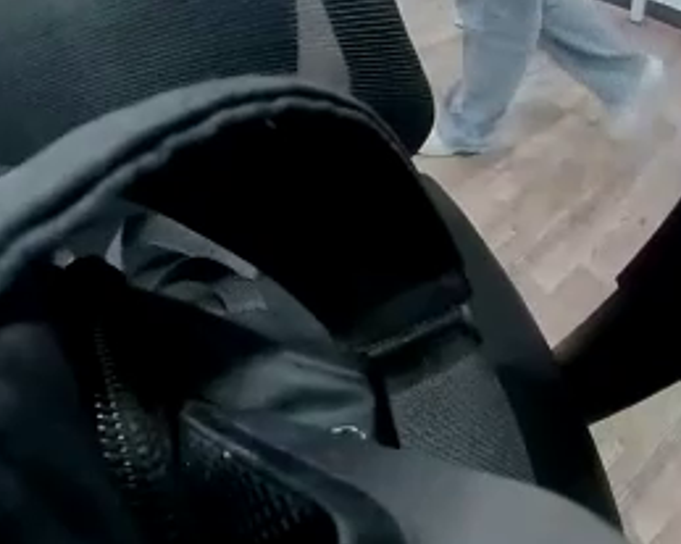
[request] Estimate the camera's range to the surface at (80, 14).
(A) 10.2 cm (B) 5.2 cm (C) 19.9 cm
[reply] C
[request] Estimate the camera's range to the surface at (324, 69).
(A) 24.9 cm (B) 39.0 cm
[reply] A
[request] Estimate the camera's range to the surface at (51, 43).
(A) 30.9 cm (B) 20.2 cm (C) 13.2 cm
[reply] B
